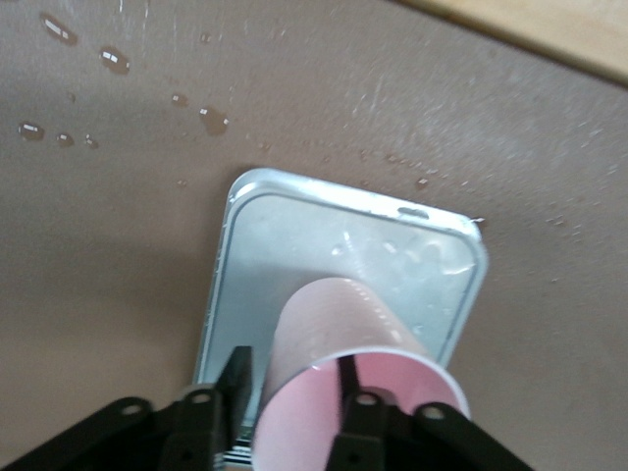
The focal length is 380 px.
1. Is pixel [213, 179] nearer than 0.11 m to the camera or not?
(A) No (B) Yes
(A)
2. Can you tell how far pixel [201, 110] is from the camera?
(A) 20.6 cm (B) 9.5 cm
(A)
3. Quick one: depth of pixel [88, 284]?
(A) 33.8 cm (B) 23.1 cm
(B)
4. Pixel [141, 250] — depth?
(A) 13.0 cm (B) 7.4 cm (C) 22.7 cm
(C)
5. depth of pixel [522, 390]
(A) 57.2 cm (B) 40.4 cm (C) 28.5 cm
(C)
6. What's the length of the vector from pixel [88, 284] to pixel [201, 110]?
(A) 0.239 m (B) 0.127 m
(B)
